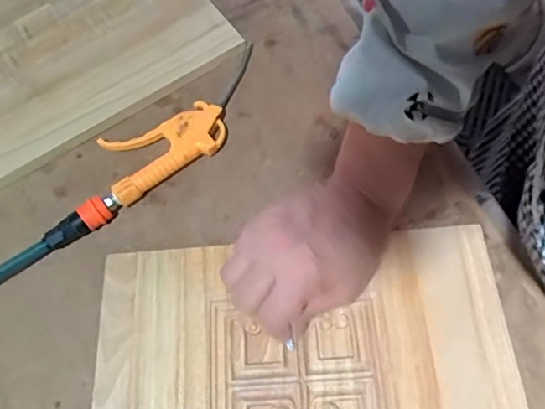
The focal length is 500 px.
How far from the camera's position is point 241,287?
358 mm

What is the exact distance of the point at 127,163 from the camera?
0.49 metres

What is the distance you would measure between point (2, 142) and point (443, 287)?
43.6cm

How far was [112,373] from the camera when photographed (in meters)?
0.40

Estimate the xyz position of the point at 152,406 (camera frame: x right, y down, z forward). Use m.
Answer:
(-0.093, 0.156, 0.385)

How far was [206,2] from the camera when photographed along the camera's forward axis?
552 millimetres

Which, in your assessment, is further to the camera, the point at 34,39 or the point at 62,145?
the point at 34,39

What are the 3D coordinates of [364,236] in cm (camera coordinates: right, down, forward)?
(6.4, 2.3, 34.9)

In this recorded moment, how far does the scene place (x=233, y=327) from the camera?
40.9 cm

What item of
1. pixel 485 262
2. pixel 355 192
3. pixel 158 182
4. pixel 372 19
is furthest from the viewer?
pixel 158 182

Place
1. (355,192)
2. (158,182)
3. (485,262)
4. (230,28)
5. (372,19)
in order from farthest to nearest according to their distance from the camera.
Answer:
(230,28), (158,182), (485,262), (355,192), (372,19)

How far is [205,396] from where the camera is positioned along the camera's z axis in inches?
15.19

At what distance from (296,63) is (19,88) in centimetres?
29.1

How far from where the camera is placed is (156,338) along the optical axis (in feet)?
1.34

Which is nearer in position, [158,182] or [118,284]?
[118,284]

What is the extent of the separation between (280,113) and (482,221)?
21.9 cm

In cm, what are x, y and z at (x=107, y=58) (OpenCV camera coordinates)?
(-17.6, -15.7, 53.5)

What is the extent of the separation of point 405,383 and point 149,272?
226 millimetres

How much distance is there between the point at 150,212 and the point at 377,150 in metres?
0.22

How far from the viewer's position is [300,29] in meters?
0.55

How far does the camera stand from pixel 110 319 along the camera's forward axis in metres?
0.42

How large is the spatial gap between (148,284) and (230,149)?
15.5cm

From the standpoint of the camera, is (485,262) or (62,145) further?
(62,145)
